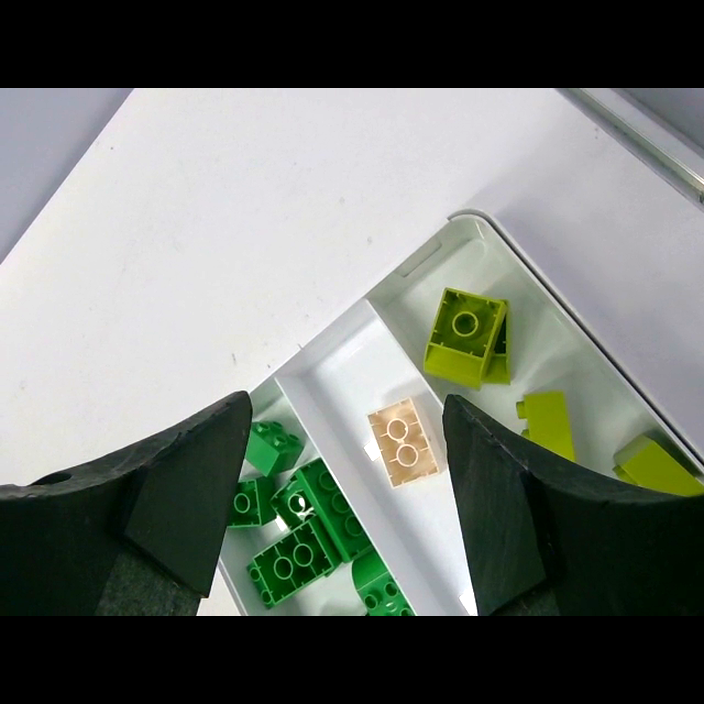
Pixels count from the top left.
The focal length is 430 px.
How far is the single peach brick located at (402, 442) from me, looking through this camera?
25.9 cm
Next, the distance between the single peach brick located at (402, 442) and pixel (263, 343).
13.8 cm
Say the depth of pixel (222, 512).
12.2 cm
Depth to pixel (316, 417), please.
29.0 cm
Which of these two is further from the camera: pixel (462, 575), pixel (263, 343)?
pixel (263, 343)
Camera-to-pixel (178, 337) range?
36.8 cm
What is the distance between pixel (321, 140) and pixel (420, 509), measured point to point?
27.6 cm
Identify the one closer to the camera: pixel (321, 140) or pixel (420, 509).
pixel (420, 509)
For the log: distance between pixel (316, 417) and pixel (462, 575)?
13.3 cm
